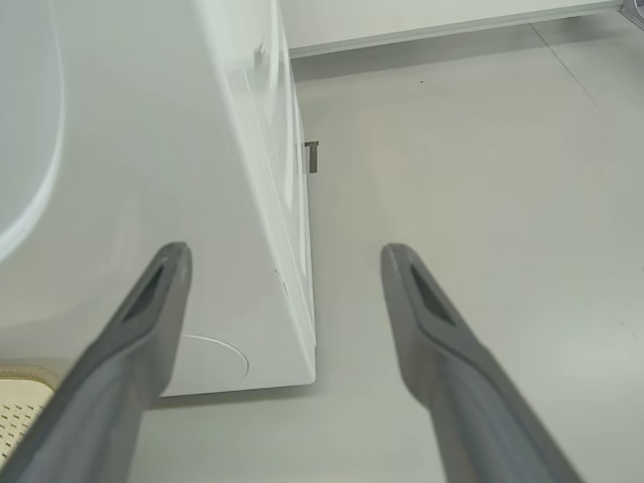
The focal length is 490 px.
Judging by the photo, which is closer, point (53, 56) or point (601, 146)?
point (53, 56)

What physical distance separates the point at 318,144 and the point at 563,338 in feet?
1.36

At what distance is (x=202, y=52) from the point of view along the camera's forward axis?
0.21 m

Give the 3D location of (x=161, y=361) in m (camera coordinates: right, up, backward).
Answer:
(-0.027, -0.021, -0.082)

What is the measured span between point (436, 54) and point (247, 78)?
0.71m

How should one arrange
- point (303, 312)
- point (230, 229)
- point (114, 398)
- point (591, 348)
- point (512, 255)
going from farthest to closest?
point (512, 255), point (591, 348), point (303, 312), point (230, 229), point (114, 398)

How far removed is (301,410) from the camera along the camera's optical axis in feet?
1.51

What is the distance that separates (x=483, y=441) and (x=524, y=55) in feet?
2.97

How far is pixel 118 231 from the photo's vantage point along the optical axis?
0.936ft

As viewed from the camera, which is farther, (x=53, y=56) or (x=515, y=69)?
(x=515, y=69)

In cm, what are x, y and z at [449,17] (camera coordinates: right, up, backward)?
(20.9, 36.7, -80.3)

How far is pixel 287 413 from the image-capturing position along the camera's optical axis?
45.8 centimetres

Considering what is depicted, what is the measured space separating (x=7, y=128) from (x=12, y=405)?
0.835ft

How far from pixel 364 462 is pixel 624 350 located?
258 millimetres

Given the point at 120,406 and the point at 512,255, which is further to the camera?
the point at 512,255

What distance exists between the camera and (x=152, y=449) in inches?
17.44

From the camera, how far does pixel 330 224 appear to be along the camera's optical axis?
623mm

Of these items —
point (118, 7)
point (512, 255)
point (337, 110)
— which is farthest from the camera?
point (337, 110)

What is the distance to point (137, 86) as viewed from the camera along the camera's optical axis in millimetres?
217

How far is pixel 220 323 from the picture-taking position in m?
0.36

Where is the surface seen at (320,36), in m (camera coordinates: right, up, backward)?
(-0.002, 0.348, -0.812)

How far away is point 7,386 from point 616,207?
2.122 feet

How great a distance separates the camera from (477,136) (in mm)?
713
